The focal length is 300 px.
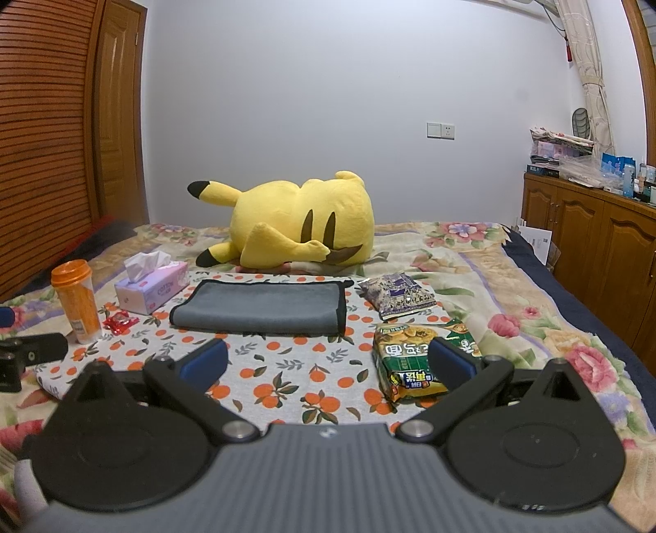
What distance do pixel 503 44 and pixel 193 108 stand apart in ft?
6.766

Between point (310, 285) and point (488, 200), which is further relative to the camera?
point (488, 200)

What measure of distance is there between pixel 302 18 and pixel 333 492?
2.063 m

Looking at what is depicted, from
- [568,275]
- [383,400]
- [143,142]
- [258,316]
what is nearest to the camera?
[383,400]

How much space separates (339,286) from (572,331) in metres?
0.491

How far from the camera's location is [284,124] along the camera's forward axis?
164.6 centimetres

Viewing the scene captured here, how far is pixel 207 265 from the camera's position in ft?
2.669

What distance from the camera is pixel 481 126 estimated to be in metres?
1.529

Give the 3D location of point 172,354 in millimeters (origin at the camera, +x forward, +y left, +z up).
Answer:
(403, 237, -129)

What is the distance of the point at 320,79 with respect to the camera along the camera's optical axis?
1532 mm

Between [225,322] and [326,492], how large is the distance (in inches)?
18.23

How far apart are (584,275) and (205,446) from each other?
155.6cm

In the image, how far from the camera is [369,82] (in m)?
1.518

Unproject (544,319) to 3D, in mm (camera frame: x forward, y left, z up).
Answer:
(501, -438, -104)

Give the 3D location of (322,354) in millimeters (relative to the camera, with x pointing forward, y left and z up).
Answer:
(420, 10, -122)

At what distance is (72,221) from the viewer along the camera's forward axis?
76.1 cm

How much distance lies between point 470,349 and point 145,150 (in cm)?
224.5

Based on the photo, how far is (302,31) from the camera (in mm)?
1415

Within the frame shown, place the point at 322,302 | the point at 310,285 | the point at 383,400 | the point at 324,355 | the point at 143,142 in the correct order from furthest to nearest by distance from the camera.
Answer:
the point at 143,142 → the point at 310,285 → the point at 322,302 → the point at 324,355 → the point at 383,400

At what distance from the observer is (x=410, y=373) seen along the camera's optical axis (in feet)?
1.071

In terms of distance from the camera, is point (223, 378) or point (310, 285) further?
point (310, 285)

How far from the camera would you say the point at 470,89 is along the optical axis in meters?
1.455

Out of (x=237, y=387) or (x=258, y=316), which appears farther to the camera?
(x=258, y=316)
